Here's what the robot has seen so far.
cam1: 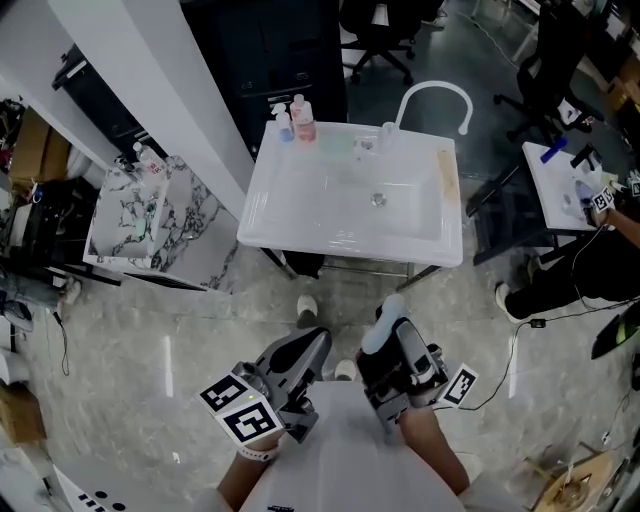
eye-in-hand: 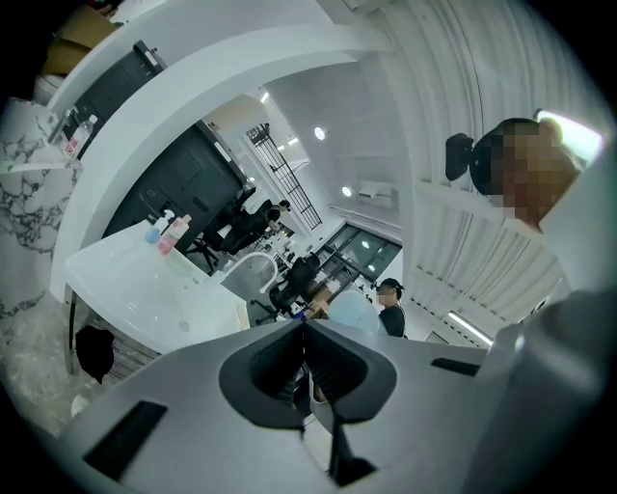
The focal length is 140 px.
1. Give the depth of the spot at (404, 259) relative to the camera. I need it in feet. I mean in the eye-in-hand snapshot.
7.7
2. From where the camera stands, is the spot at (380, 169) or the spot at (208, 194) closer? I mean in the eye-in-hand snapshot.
spot at (208, 194)
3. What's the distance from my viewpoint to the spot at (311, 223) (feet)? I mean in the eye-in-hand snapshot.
25.3
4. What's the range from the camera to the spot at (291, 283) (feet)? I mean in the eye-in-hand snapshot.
6.0
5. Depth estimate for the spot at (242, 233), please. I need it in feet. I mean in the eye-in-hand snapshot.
5.2
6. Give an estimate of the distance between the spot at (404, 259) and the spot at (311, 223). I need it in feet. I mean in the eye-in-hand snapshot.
18.8
